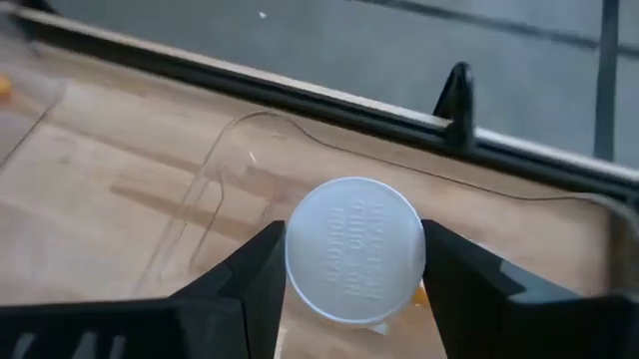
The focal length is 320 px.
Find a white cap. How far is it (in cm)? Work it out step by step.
Position in the image: (355, 248)
Endpoints: (355, 177), (355, 324)
Apparent size = 324 - 177 = 147 px
Physical size ≈ 4.4 cm
Distance = focal length × physical size / apparent size = 320 × 4.4 / 147 = 9.6 cm
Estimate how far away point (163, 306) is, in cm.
3.9
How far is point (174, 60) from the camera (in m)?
0.357
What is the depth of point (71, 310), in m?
0.035
